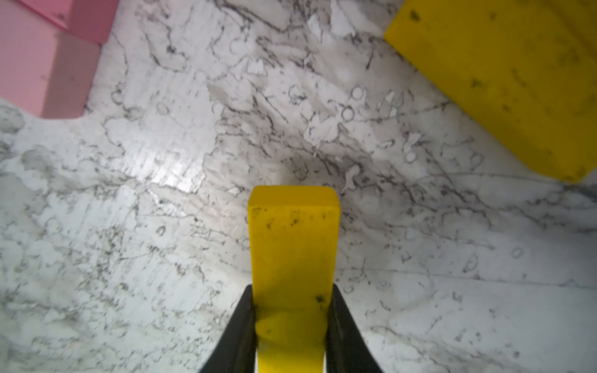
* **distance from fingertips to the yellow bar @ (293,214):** 4.9 cm
